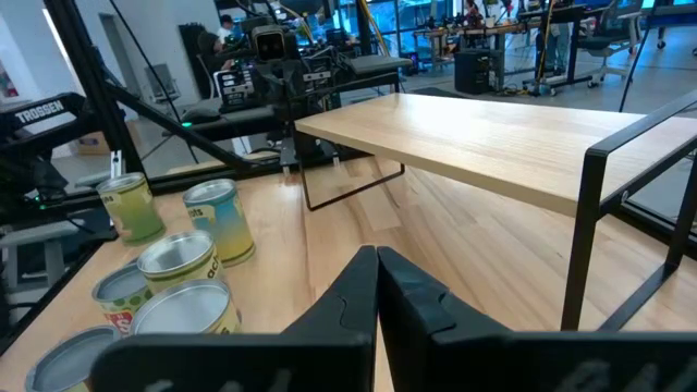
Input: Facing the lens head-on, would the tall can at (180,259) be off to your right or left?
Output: right
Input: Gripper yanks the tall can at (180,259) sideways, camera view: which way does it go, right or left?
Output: right
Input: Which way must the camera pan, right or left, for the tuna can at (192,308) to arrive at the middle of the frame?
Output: left
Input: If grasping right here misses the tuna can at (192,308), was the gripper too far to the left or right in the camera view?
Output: right
